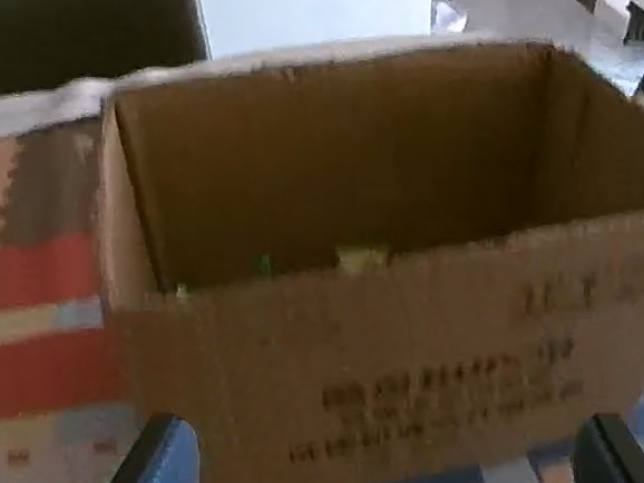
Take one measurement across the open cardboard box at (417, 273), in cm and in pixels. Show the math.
Actual span ≈ 20.3 cm
Edges: (368, 43), (458, 466)
Span in pixels = √((458 − 368)² + (466 − 43)²) = 432 px
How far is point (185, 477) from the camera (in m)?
0.11
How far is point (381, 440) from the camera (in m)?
0.27
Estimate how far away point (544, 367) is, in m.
0.27
